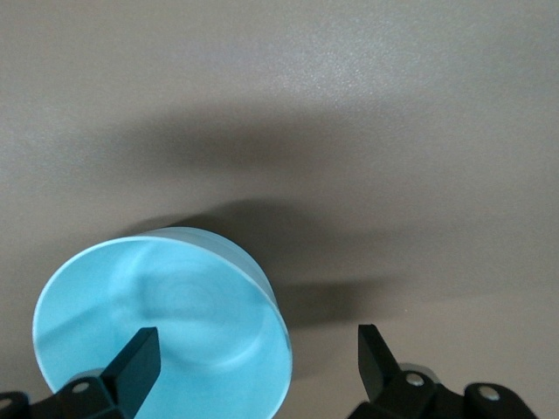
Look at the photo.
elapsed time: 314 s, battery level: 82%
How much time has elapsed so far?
The elapsed time is 314 s.

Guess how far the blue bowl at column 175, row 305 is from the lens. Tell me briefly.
Roughly 19 cm from the viewpoint.

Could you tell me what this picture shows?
A round, open object rests on a plain greyish surface with soft shadows behind it, while two gripper fingers reach in from the bottom edge.

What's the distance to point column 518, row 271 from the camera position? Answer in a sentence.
The depth is 18 cm.

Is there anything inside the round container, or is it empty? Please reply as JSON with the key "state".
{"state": "empty"}

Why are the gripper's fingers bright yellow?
The gripper's fingers are actually black, not yellow.

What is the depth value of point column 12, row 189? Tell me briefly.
Roughly 18 cm from the viewpoint.

